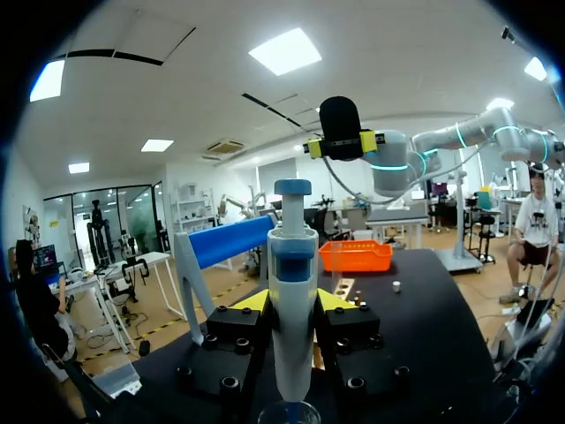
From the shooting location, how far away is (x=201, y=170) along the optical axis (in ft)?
16.138

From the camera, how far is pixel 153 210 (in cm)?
468.4

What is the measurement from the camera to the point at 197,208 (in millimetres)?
4636

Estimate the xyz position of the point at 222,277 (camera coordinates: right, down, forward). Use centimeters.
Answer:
(-111.1, 92.1, 280.5)

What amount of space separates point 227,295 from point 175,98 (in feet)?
8.822

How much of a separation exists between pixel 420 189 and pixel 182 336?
5703 millimetres

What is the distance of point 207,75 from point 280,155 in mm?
3885

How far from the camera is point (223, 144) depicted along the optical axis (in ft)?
12.580

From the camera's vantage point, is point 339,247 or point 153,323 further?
point 153,323

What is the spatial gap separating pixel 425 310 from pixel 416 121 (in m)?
4.276

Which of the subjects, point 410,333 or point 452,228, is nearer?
point 410,333

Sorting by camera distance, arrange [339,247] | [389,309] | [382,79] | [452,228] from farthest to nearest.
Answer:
[452,228], [382,79], [339,247], [389,309]

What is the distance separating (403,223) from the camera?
1673 millimetres

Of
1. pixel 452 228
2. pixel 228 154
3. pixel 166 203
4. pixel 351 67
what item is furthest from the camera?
pixel 228 154

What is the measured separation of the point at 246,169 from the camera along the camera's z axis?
21.011 ft

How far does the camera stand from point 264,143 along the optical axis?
4.479 meters

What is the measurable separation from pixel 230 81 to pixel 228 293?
8.844 feet

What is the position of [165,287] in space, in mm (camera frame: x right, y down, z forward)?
(-2070, 1094, 2438)

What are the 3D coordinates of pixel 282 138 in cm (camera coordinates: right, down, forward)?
(-20.6, -199.9, 422.4)

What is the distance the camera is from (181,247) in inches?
10.86

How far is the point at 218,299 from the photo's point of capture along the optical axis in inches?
80.90

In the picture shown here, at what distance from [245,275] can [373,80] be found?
3.546m

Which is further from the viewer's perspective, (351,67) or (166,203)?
(166,203)
